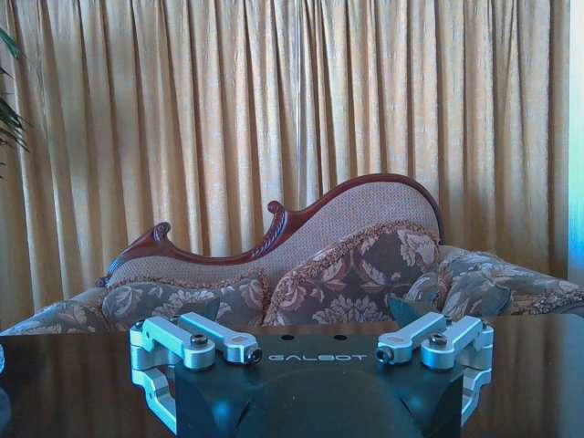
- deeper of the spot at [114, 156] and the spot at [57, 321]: the spot at [114, 156]
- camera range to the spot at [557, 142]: 2.2 meters
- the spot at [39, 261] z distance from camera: 2.3 meters
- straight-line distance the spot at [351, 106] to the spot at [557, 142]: 1.3 meters
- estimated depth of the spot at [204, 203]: 2.3 meters
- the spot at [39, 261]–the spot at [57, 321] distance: 1.2 meters
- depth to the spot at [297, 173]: 2.2 meters
